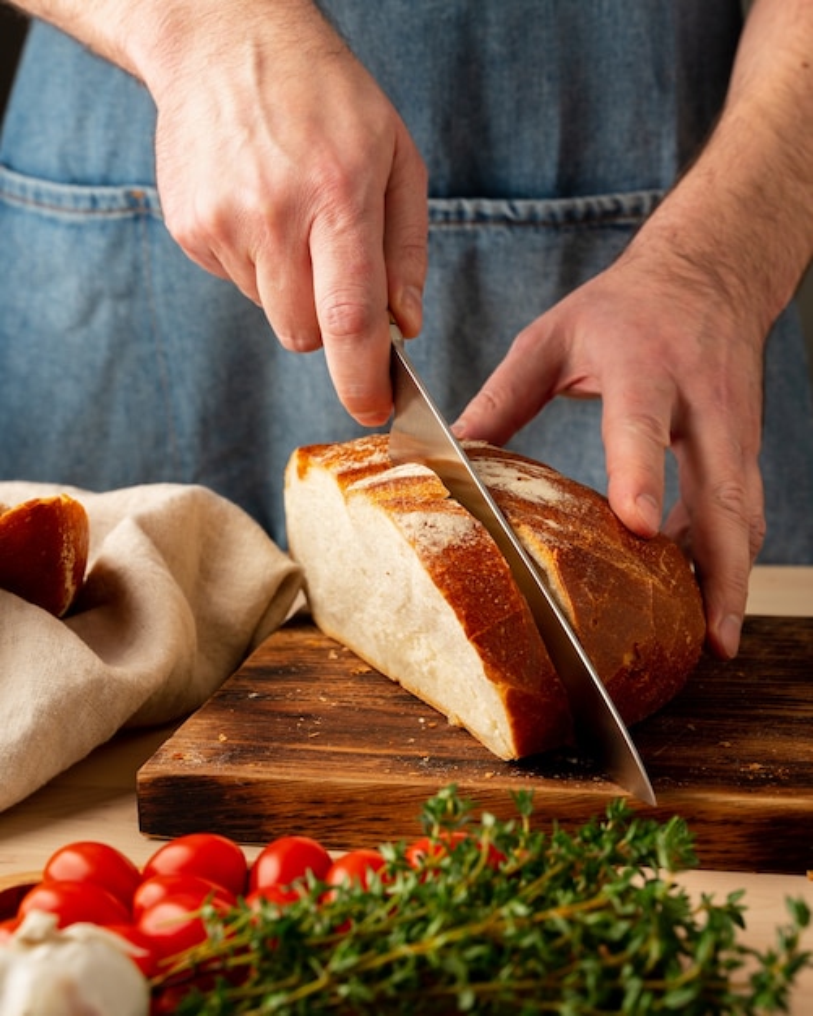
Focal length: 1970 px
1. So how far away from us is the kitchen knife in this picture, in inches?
31.0 inches.
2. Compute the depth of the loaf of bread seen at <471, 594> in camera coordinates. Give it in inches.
30.9 inches.
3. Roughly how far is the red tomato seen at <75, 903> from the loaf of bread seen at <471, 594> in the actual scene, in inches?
9.1 inches.
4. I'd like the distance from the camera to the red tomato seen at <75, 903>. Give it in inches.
24.2 inches.
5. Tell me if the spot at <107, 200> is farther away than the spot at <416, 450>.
Yes.
